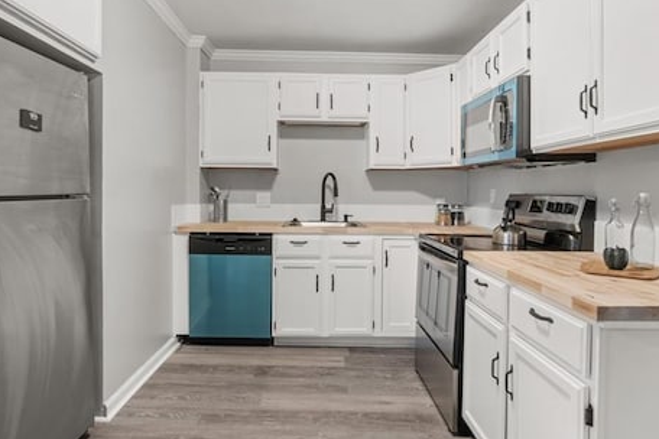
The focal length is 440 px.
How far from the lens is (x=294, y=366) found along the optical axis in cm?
306

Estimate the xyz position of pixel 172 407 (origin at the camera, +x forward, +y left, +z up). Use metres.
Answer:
(2.44, 0.85, -1.01)

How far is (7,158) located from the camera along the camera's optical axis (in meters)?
1.49

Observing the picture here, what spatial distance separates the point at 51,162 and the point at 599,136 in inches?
84.3

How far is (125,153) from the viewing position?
7.82ft

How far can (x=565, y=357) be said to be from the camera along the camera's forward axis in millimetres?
1333

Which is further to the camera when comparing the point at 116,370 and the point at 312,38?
the point at 312,38

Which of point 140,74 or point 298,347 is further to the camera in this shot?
point 298,347

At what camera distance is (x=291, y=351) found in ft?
10.9

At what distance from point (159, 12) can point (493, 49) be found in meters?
2.14

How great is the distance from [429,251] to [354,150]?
1.59 meters

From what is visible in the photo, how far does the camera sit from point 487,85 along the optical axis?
8.82 feet

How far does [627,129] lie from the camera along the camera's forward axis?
150 centimetres

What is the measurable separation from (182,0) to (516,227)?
2.52 meters

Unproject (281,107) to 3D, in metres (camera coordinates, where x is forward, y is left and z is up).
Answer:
(3.56, 0.40, 0.93)

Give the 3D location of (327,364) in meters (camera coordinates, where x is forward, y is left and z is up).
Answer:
(3.11, 0.02, -0.99)

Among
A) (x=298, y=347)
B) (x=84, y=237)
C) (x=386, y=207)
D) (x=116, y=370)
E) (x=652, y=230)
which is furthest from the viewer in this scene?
(x=386, y=207)

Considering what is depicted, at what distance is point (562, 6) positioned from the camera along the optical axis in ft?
5.93

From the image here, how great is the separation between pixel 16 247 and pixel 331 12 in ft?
7.63

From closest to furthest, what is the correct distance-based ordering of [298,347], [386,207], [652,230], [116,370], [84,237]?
[652,230] → [84,237] → [116,370] → [298,347] → [386,207]

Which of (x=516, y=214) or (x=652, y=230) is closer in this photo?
(x=652, y=230)

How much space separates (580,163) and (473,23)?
1.46 metres

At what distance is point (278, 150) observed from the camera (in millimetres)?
3843
